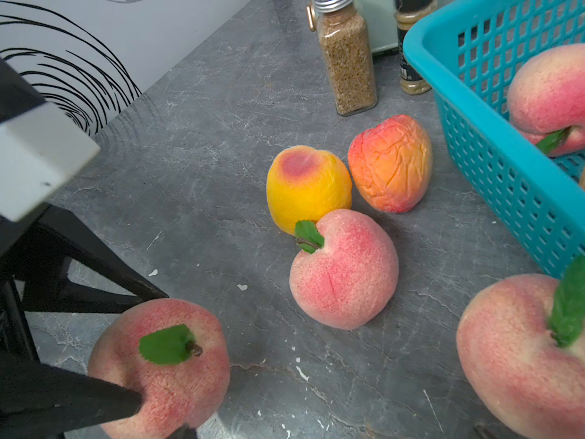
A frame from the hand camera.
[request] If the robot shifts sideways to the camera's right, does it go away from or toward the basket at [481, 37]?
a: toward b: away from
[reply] a
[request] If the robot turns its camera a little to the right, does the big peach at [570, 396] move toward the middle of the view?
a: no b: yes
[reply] b
